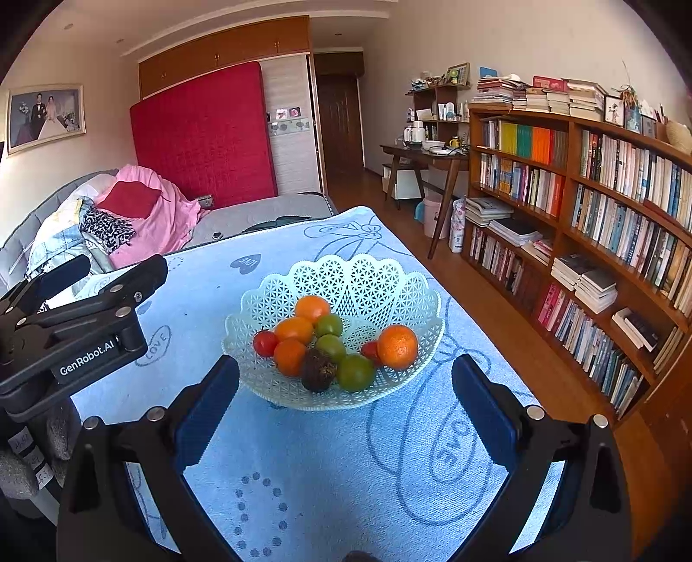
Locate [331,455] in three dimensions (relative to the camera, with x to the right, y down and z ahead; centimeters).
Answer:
(-0.9, 14.0, 18.5)

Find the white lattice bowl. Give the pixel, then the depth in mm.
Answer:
[346,277], 341 mm

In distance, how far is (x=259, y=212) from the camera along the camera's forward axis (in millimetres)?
1908

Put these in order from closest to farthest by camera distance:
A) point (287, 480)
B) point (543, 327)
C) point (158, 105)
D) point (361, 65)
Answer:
point (287, 480) < point (543, 327) < point (158, 105) < point (361, 65)

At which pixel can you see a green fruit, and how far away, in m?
[356,372], 0.218 m

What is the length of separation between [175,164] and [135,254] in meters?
2.152

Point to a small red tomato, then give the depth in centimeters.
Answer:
[264,343], 25.6 centimeters

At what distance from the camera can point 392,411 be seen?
214 mm

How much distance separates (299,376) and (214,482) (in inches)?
5.30

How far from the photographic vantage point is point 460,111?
1.661 meters

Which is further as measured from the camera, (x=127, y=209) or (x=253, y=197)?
(x=253, y=197)

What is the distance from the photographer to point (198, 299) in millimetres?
394

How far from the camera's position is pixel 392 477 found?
161 millimetres

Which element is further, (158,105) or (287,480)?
(158,105)

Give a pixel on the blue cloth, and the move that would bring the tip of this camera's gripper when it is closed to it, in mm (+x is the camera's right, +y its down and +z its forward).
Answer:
[328,466], offset (-12, 110, 47)

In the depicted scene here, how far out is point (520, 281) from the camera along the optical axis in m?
1.311

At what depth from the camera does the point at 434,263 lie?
1.841 metres

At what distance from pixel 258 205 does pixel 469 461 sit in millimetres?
2234

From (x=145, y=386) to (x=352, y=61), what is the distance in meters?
5.491

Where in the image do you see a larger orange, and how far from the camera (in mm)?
(398, 341), 214 mm

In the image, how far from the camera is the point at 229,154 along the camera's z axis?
2.602 metres

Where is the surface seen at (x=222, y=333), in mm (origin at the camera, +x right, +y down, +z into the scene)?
(-161, 67, 325)
